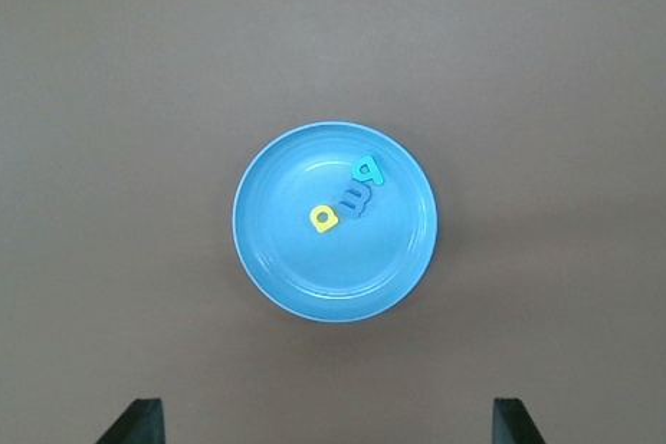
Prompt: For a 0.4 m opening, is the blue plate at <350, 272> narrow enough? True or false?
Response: True.

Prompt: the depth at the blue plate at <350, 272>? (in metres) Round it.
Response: 0.56 m.

